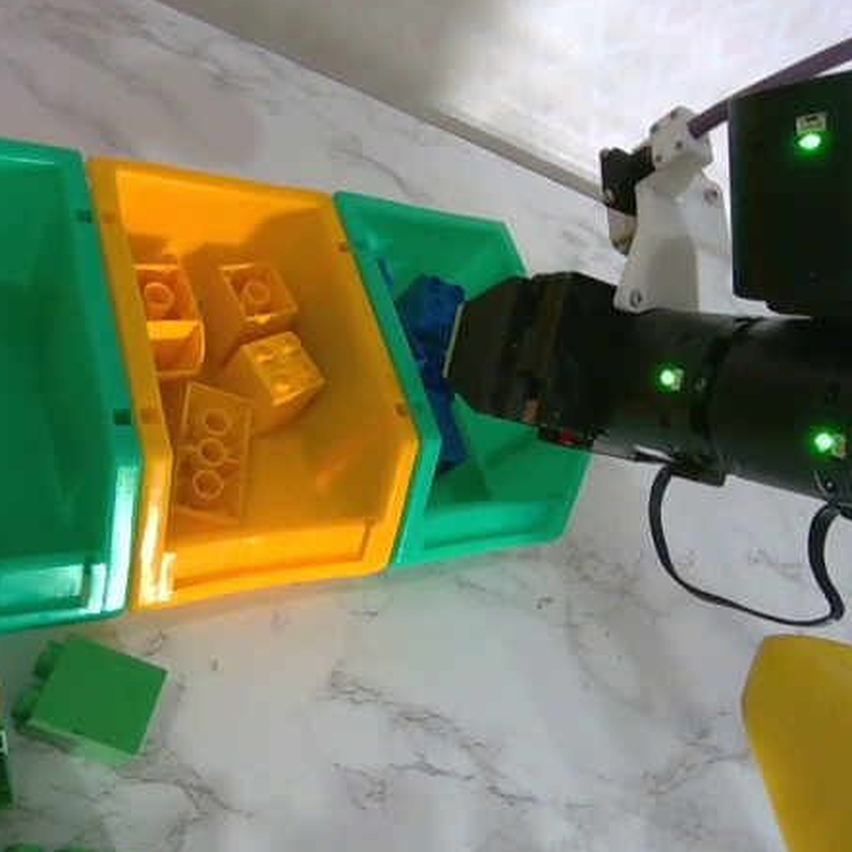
fingers to the yellow bin at (266, 556) forward along the approach axis: 17.5 centimeters
sideways offset of the yellow bin at (266, 556) from fingertips: left: 4.2 centimeters
